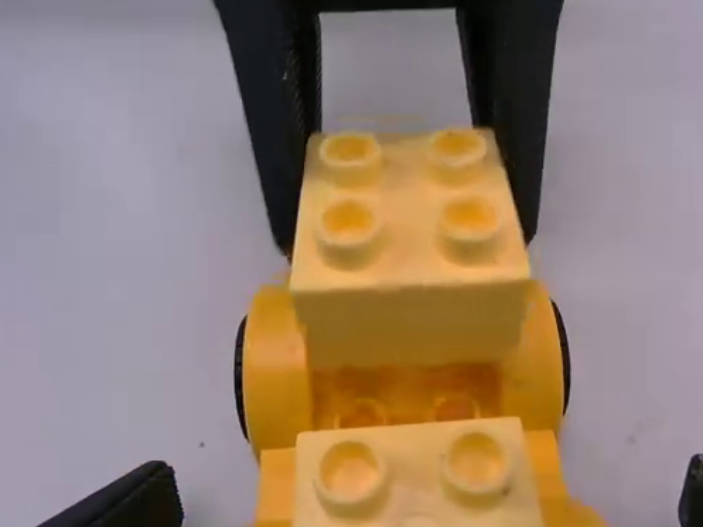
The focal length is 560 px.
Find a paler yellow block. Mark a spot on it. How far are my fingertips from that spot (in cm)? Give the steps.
Where the fingertips would meet: pixel (428, 489), depth ≈ 9.5 cm
Paler yellow block: pixel (412, 266), depth ≈ 7.9 cm
Ahead = object depth − fingertip depth = 7.9 − 9.5 = -1.6 cm
Right of the fingertips ≈ -0.2 cm
Down from the fingertips ≈ -3.8 cm
Total distance = √(ahead² + right² + down²) = √((-1.6)² + (-0.2)² + (-3.8)²) = 4.1 cm
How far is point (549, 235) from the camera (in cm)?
15.9
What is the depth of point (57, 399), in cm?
12.4
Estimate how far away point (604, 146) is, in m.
0.19
